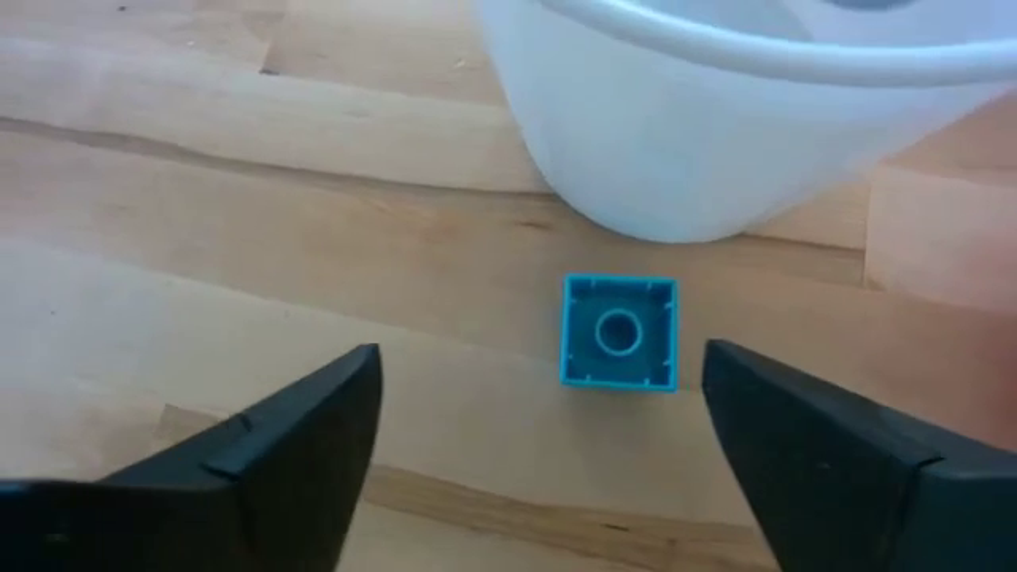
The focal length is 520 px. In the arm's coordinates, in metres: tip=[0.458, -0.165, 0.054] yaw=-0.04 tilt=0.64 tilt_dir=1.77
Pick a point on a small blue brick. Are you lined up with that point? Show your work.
Small blue brick: at (618, 332)
Spot straight below the gripper: (568, 385)
Offset right in the image ≈ 0.014 m
Offset up in the image ≈ 0.015 m
Image right, in the arm's axes = (cos(yaw), sin(yaw)) = (cos(-0.04), sin(-0.04)) = (0.999, -0.040)
Image up, in the arm's axes = (-sin(yaw), cos(yaw)) = (0.040, 0.999)
Move = offset right · image right + offset up · image up = 0.014 · (0.999, -0.040) + 0.015 · (0.040, 0.999) = (0.015, 0.014) m
New position = tip + move = (0.458, -0.165) + (0.015, 0.014) = (0.473, -0.151) m
Length of the move = √(0.015² + 0.014²) = 0.021 m
Lined up (within 0.02 m)? 0.021 ≥ 0.02, so no
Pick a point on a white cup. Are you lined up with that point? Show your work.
White cup: at (731, 96)
Spot straight below the gripper: (568, 385)
Offset right in the image ≈ 0.029 m
Offset up in the image ≈ 0.035 m
Image right, in the arm's axes = (cos(yaw), sin(yaw)) = (cos(-0.04), sin(-0.04)) = (0.999, -0.040)
Image up, in the arm's axes = (-sin(yaw), cos(yaw)) = (0.040, 0.999)
Move = offset right · image right + offset up · image up = 0.029 · (0.999, -0.040) + 0.035 · (0.040, 0.999) = (0.030, 0.034) m
New position = tip + move = (0.458, -0.165) + (0.030, 0.034) = (0.488, -0.131) m
Length of the move = √(0.030² + 0.034²) = 0.045 m
Lined up (within 0.02 m)? 0.045 ≥ 0.02, so no
